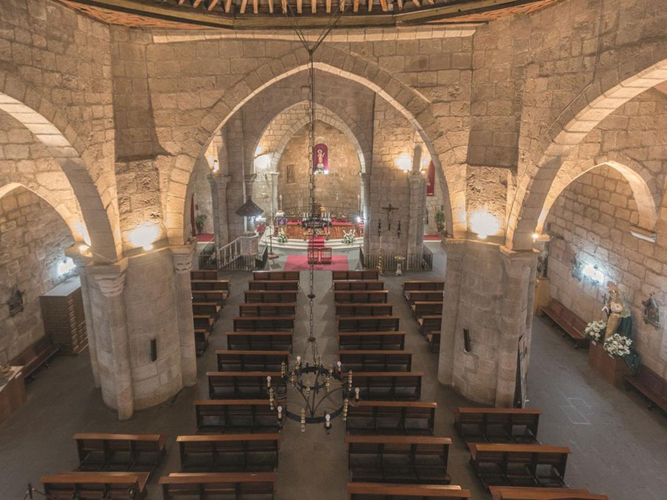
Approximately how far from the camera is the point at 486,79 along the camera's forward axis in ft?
26.7

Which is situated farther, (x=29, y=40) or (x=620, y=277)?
(x=620, y=277)

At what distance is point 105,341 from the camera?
8.70m

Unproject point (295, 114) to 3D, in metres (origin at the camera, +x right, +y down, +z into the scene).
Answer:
(-1.64, -5.85, 20.83)

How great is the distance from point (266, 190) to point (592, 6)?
17646 millimetres

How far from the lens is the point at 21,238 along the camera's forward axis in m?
10.6

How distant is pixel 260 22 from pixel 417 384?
7.00 meters

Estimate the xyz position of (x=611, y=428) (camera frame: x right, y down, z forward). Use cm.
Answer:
(500, 321, 877)

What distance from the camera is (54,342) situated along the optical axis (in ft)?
37.4

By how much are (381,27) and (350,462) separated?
22.8ft

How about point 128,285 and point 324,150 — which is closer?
point 128,285

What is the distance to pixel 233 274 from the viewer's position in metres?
17.2

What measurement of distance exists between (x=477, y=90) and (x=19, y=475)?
9.62 metres

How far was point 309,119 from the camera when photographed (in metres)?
20.8

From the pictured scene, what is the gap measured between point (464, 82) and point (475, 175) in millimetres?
1596

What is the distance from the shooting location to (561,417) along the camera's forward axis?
9031 mm

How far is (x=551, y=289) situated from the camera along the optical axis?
13.8 m

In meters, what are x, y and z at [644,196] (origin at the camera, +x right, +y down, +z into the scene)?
(6.18, -1.06, 9.71)

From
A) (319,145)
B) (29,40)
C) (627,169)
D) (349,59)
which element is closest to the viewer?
(29,40)

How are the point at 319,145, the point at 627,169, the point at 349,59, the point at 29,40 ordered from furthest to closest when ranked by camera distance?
the point at 319,145 → the point at 627,169 → the point at 349,59 → the point at 29,40

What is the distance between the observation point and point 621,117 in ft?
31.2

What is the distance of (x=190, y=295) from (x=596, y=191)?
9640 millimetres
